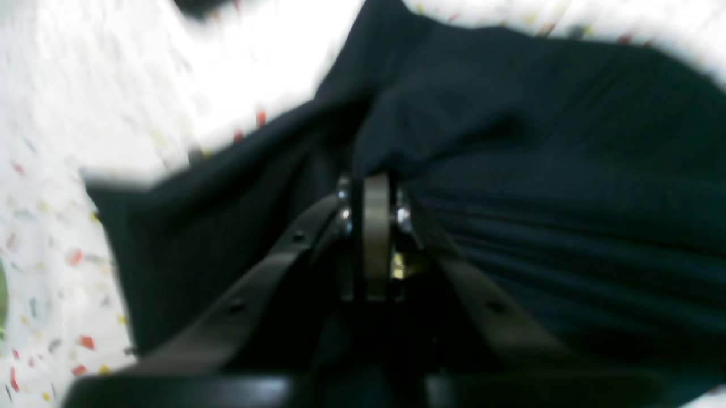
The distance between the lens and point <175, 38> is 9.6 inches.
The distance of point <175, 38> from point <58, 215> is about 6.5 inches.
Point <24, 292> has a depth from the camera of 8.9 inches.
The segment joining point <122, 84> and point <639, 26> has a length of 14.3 inches.
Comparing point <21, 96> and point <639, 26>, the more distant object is point <21, 96>.
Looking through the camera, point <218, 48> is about 9.2 inches away.
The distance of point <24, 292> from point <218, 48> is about 9.3 inches.
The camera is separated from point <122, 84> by 9.7 inches.
